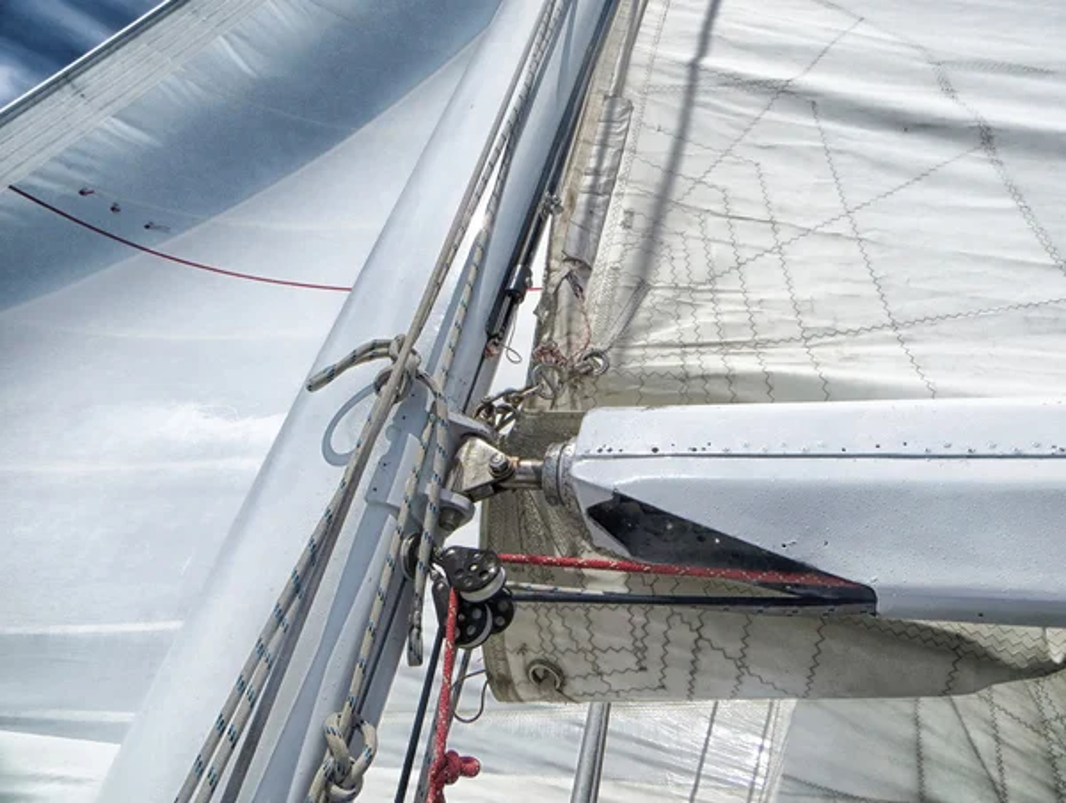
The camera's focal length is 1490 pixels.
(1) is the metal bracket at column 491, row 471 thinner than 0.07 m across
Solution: Yes
